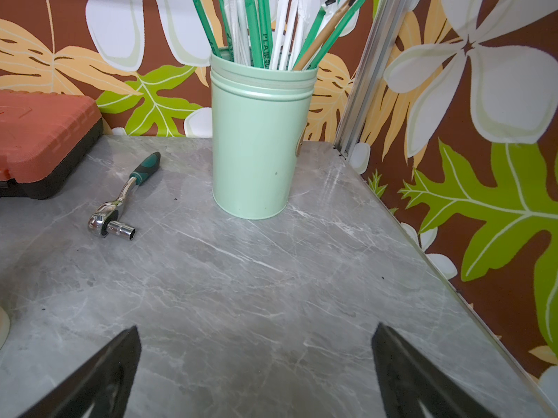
Prompt: Which side of the ratchet at (x=102, y=220), left or right as the camera sees it, would you poke so that it slides closer to the mint-green straw cup at (x=257, y=145)? Answer in JSON.
Response: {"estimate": "left"}

Prompt: To stack the mint-green straw cup at (x=257, y=145) on top of the ratchet at (x=102, y=220), which way across the picture must the mint-green straw cup at (x=257, y=145) be moved, right or left? Answer in JSON.
Response: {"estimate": "left"}

Prompt: Which has less clearance from the photo's top edge, the mint-green straw cup at (x=257, y=145) or the ratchet at (x=102, y=220)? Answer in JSON.
Response: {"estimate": "the mint-green straw cup"}

Prompt: If the image is revealed gradually from the bottom up, which of the ratchet at (x=102, y=220) or the mint-green straw cup at (x=257, y=145) appears last? Answer in JSON.
Response: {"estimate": "the mint-green straw cup"}

